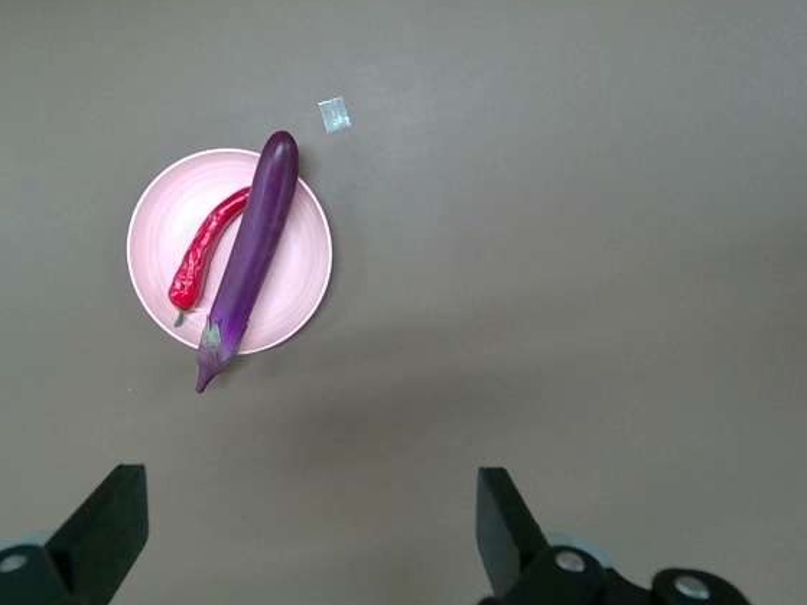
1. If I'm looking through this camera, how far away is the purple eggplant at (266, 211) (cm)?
50.6 cm.
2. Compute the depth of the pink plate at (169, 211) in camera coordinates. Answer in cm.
54.6 cm.
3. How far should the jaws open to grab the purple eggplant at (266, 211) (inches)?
1.5 in.
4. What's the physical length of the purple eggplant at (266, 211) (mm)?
246 mm.
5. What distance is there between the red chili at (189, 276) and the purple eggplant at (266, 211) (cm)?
9.9 cm.
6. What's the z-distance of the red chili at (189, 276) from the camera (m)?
0.529 m.
